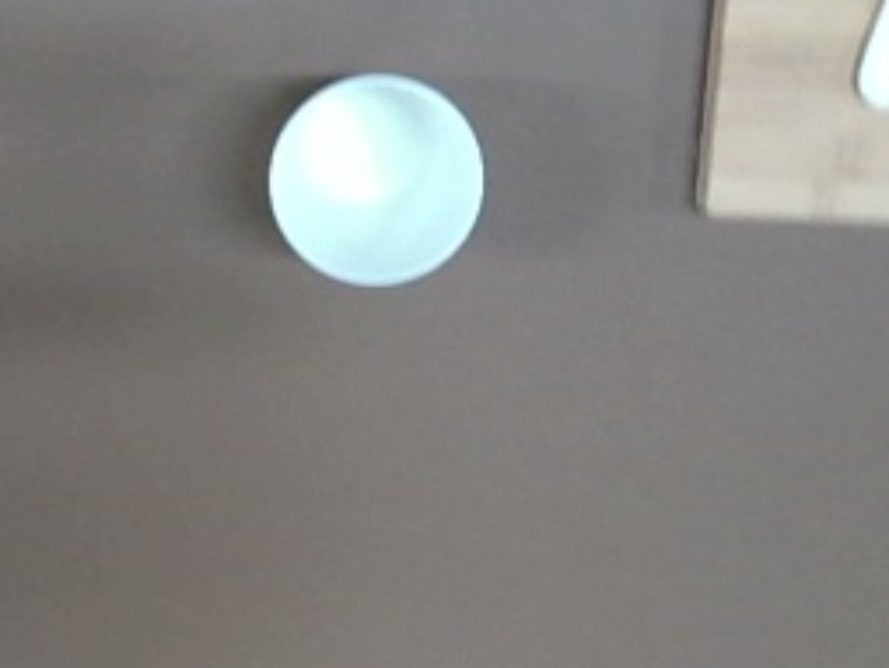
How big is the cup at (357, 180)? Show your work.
Physical size ≈ 8.1 cm
Edges: (271, 180), (481, 180)
Apparent size = 481 - 271 = 210 px
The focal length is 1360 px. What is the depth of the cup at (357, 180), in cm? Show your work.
Depth = focal length * physical size / apparent size = 1360 * 8.1 / 210 = 52.5 cm
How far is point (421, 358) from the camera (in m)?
0.586
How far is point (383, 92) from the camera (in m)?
0.539
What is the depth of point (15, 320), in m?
0.584
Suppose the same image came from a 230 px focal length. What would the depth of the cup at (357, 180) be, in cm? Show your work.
Depth = focal length * physical size / apparent size = 230 * 8.1 / 210 = 8.9 cm
